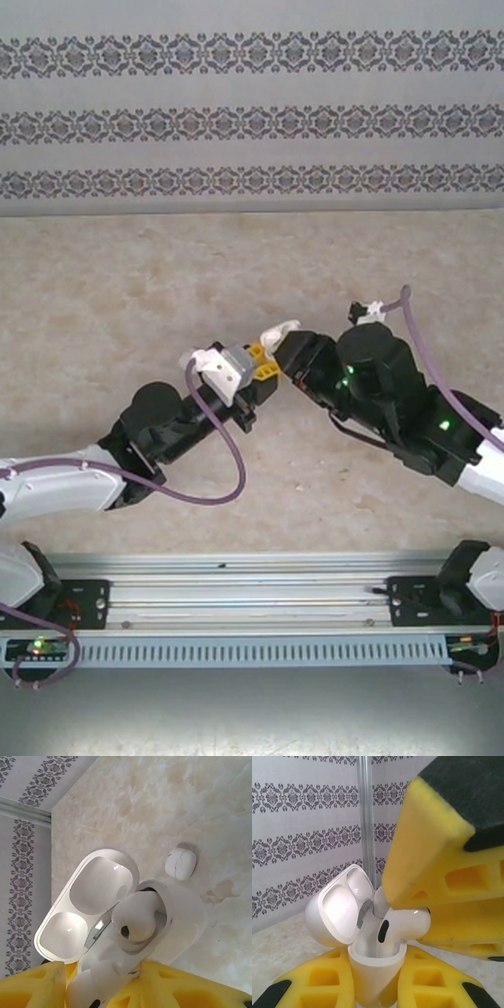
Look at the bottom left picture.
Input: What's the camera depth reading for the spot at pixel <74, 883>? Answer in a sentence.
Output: The depth of the spot at pixel <74, 883> is 93 mm.
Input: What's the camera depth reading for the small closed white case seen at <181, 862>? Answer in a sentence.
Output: The depth of the small closed white case seen at <181, 862> is 386 mm.
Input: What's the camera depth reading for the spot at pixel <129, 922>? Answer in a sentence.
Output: The depth of the spot at pixel <129, 922> is 84 mm.
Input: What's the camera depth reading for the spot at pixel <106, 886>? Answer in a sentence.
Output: The depth of the spot at pixel <106, 886> is 93 mm.
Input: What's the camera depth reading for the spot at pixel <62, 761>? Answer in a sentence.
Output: The depth of the spot at pixel <62, 761> is 674 mm.
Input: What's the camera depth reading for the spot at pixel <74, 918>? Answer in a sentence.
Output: The depth of the spot at pixel <74, 918> is 102 mm.
